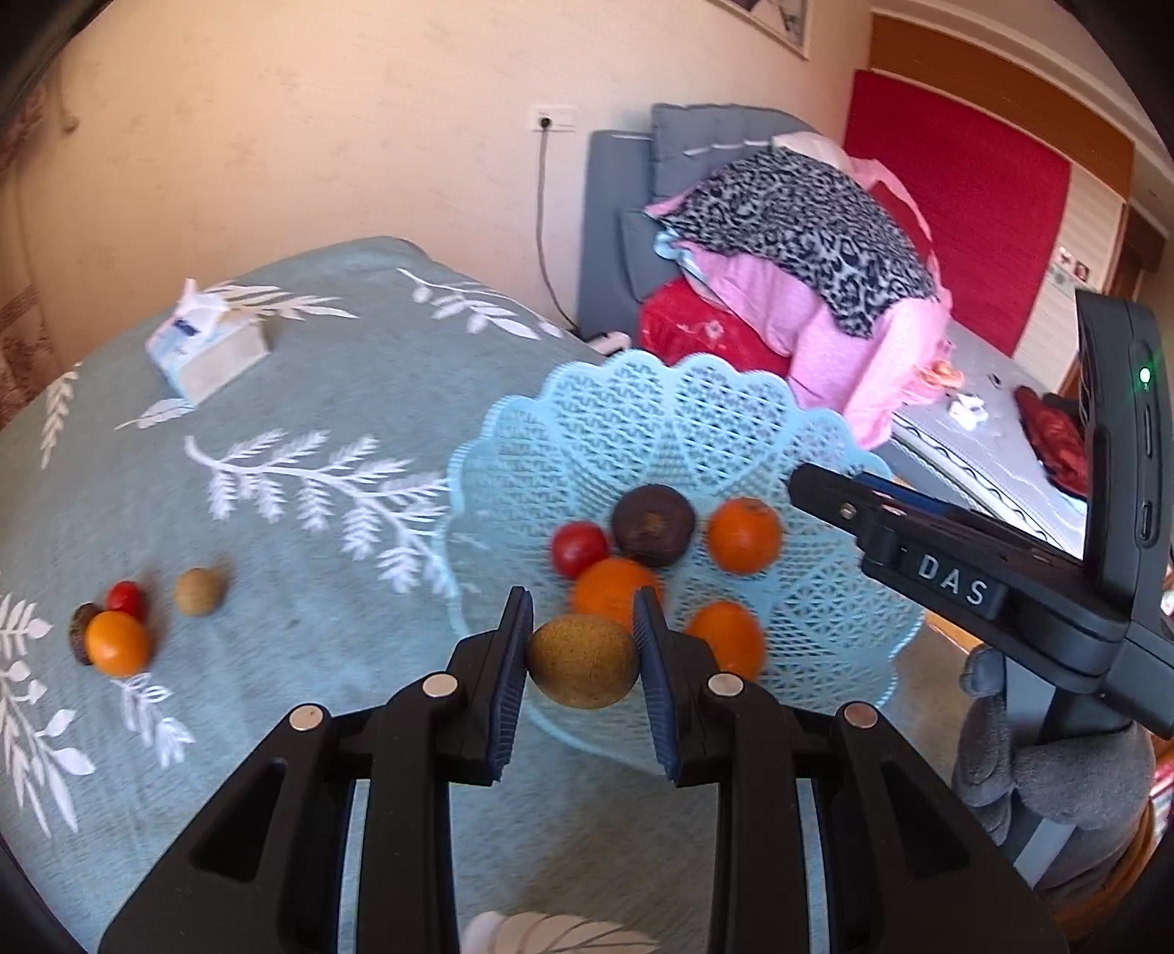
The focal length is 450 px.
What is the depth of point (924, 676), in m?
0.175
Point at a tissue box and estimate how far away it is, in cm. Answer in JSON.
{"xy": [205, 346], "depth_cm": 26.6}
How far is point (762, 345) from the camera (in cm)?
119.9
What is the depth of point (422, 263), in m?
0.481
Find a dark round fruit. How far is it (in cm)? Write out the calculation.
Position in the image: (654, 521)
Opposite edges: (615, 507), (690, 541)
Size in pixels = √((690 - 615)² + (541 - 507)²) = 82 px
Real size ≈ 3.9 cm
Depth = focal length · real size / size in pixels = 450 · 3.9 / 82 = 21.4 cm
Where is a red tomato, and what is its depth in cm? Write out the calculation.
Position in the image: (577, 544)
Opposite edges: (553, 562), (602, 529)
Size in pixels = √((602 - 553)² + (562 - 529)²) = 59 px
Real size ≈ 2.7 cm
Depth = focal length · real size / size in pixels = 450 · 2.7 / 59 = 20.6 cm
